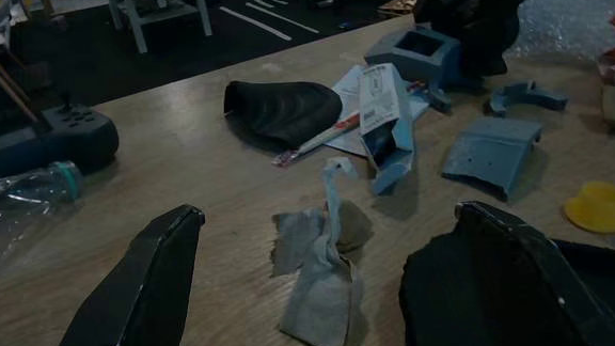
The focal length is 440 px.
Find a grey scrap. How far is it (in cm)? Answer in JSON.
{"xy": [487, 155], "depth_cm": 30.5}
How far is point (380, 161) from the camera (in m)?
0.313
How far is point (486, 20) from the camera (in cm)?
37.8
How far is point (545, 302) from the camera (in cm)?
7.2
